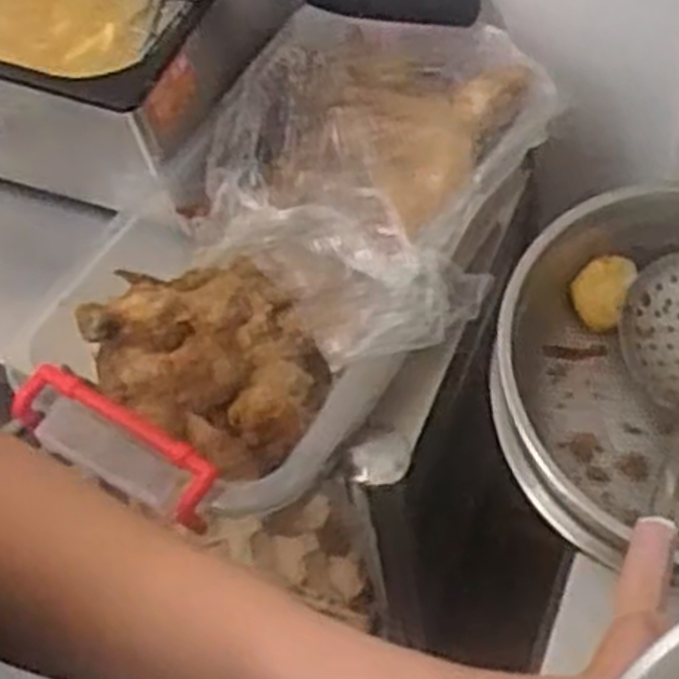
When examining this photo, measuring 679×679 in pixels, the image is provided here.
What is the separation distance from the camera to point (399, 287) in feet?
1.86

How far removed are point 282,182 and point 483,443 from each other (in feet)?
1.26

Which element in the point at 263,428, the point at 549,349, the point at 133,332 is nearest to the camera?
the point at 263,428

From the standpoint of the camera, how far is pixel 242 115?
0.67 metres

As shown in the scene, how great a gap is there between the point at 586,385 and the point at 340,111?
0.759 ft

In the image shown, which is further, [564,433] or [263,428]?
[564,433]

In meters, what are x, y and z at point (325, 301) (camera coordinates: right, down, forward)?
(-0.007, -0.021, 0.571)

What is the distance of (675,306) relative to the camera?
68.6cm

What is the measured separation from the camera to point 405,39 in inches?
25.67

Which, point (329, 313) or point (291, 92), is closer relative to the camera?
point (329, 313)

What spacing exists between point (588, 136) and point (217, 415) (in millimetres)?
320

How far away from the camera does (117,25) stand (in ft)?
2.19

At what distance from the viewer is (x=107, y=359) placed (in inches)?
24.39

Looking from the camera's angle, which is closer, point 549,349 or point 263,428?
point 263,428

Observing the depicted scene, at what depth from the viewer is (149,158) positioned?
62.4 centimetres

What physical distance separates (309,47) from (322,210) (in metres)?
0.12

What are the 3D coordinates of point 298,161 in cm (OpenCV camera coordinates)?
(-2.5, -11.1, 65.8)

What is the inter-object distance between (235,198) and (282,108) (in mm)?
66

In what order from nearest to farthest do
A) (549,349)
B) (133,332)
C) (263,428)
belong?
1. (263,428)
2. (133,332)
3. (549,349)

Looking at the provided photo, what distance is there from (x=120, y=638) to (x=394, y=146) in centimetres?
34.9

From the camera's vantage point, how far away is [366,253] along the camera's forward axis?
57.3 centimetres

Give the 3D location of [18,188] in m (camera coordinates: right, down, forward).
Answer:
(-0.214, -0.103, 0.733)

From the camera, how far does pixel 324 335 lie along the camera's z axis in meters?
0.56
